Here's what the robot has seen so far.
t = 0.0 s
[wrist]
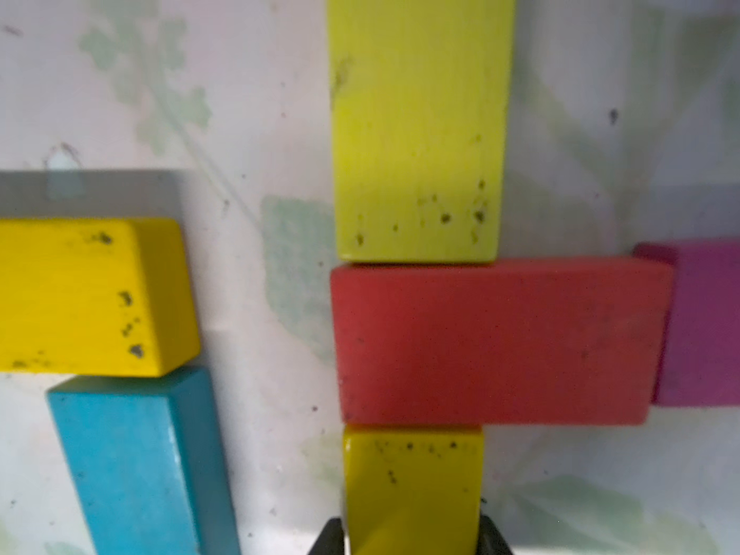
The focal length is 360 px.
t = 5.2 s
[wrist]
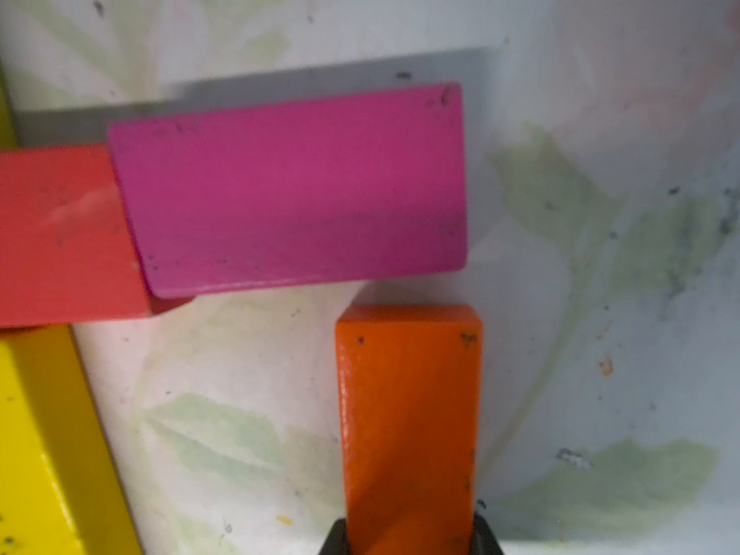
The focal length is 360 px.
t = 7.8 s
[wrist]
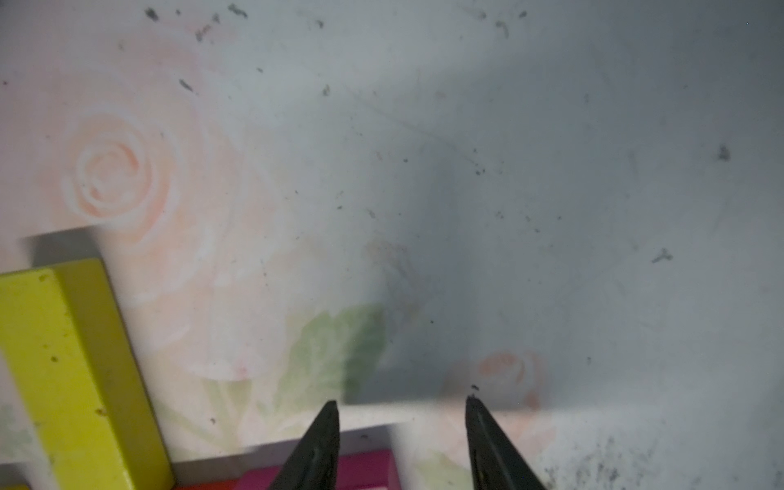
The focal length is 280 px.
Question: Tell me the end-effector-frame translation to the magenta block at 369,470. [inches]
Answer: 0.3 inches left; 0.8 inches down; 0.3 inches back

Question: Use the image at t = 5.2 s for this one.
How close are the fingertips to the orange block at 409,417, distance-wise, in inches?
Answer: 1.7 inches

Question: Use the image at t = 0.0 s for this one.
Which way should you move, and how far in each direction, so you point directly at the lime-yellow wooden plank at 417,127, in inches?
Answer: 0.1 inches right; 3.5 inches up

